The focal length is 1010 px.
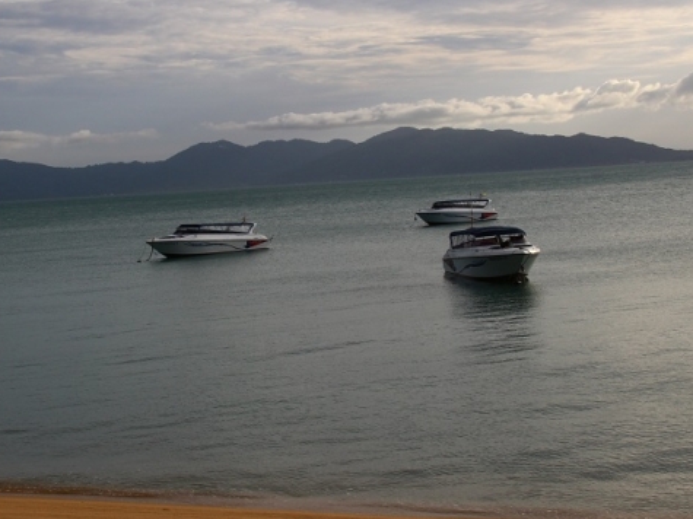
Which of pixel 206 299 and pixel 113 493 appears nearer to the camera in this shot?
pixel 113 493

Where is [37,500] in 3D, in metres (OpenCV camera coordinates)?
(-5.13, 4.02, 16.34)

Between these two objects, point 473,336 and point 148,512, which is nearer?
point 148,512

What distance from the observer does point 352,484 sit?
17.2 meters

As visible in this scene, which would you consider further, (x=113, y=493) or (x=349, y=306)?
(x=349, y=306)

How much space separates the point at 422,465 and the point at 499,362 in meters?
9.85

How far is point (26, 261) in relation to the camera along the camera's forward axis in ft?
242

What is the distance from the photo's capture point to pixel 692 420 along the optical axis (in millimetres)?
20286

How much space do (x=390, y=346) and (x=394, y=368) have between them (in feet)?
11.9

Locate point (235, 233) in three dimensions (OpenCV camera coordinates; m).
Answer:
(-8.33, -1.91, 75.26)

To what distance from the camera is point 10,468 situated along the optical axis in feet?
62.3

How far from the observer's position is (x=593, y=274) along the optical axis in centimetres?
4823

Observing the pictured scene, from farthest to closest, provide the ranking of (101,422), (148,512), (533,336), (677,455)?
1. (533,336)
2. (101,422)
3. (677,455)
4. (148,512)

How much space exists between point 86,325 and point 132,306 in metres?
6.40

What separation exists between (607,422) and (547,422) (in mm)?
1146

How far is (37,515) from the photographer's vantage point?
1489 cm

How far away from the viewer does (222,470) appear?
18.3m

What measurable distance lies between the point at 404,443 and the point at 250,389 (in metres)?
6.50

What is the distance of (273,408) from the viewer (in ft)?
74.7

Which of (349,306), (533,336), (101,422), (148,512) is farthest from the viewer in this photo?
(349,306)

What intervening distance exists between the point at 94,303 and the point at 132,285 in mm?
9081

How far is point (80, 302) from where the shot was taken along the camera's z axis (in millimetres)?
45947

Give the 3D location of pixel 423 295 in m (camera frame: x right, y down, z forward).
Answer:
(3.34, 1.57, 44.17)
